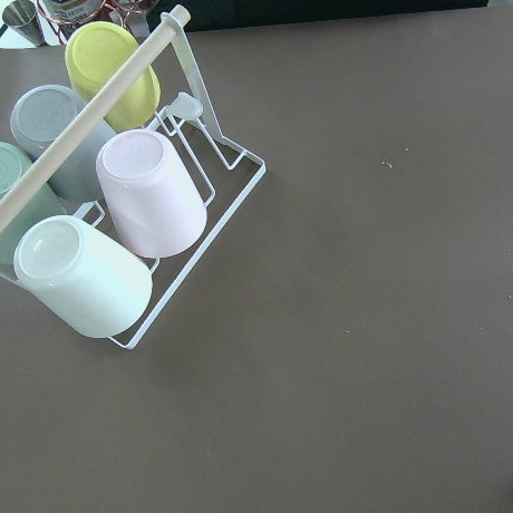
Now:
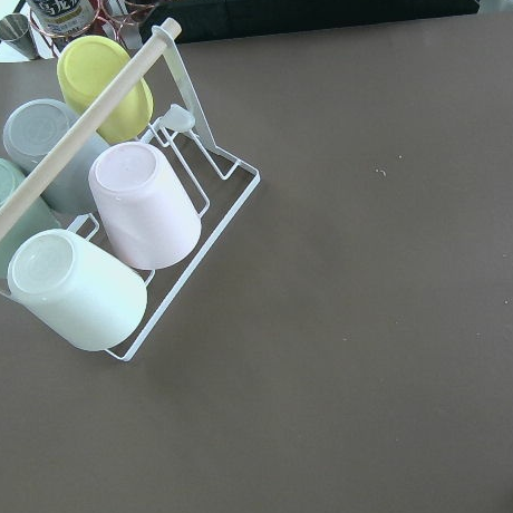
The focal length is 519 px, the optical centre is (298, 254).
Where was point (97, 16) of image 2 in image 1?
[104, 3]
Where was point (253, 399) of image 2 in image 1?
[256, 389]
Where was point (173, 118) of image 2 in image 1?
[180, 106]
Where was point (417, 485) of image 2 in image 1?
[418, 477]
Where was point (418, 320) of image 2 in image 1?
[422, 313]
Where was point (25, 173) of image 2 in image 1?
[32, 159]
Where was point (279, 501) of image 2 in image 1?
[280, 490]
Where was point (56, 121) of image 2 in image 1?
[63, 106]
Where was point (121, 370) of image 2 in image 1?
[124, 358]
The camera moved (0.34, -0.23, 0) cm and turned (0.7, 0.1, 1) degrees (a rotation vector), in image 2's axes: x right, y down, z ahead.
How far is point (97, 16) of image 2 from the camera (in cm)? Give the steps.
Same point in image 1: (104, 3)
Lens distortion: small
Without the rotation = (104, 3) rotated by (-0.7, -0.1, -1) degrees = (100, 14)
Shift in x = 100 - 97 = 3 px, too small to triangulate
Depth by eye: about 62.4 cm
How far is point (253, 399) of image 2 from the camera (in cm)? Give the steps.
Same point in image 1: (256, 389)
Lens distortion: small
Without the rotation = (256, 389) rotated by (-0.7, -0.1, -1) degrees = (257, 397)
Shift in x = 257 - 253 = 4 px, too small to triangulate
Depth by eye: about 46.8 cm
